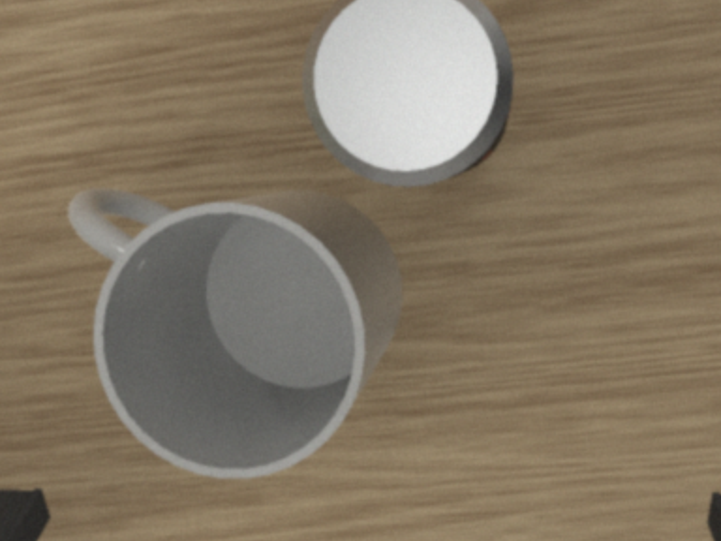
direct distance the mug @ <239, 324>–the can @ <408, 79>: 180 mm
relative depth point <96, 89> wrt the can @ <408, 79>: 155 mm
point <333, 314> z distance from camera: 340 mm
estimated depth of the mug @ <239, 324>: 347 mm
